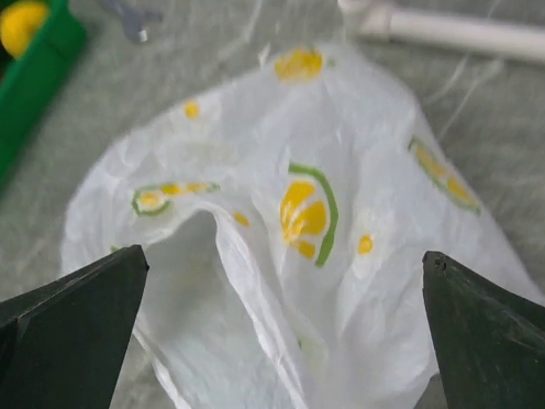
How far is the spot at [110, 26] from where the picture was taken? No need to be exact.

0.63 m.

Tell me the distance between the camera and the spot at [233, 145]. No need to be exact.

0.33 m.

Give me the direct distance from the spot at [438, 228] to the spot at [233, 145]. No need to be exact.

0.15 m.

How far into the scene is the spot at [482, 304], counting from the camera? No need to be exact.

0.10 m.

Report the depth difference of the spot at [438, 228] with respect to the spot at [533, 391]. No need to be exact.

0.20 m.

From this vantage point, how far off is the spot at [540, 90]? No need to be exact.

0.39 m.

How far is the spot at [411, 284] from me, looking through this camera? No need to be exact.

0.27 m.

